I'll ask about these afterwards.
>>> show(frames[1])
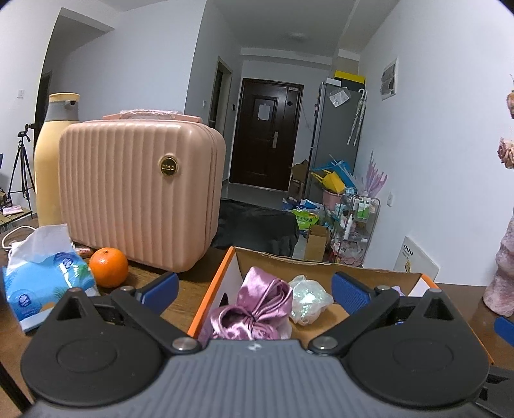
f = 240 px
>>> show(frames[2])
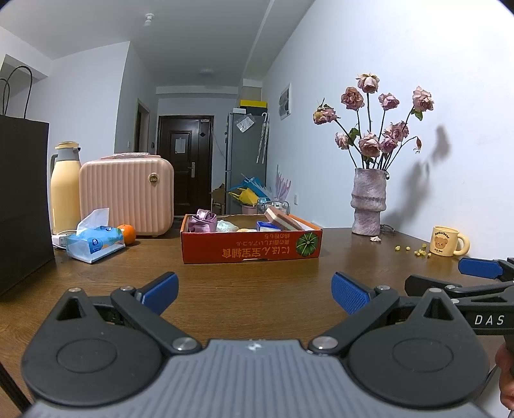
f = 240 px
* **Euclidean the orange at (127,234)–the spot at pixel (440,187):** 1.0 metres
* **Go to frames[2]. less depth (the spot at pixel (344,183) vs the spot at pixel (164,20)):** the spot at pixel (344,183)
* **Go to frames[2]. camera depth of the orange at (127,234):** 0.6 metres
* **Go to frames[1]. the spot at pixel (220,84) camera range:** 3.5 metres
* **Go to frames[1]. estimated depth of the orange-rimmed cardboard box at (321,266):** 0.3 metres
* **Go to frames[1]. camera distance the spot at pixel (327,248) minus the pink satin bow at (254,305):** 1.9 metres
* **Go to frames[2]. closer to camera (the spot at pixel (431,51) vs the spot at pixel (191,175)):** the spot at pixel (431,51)
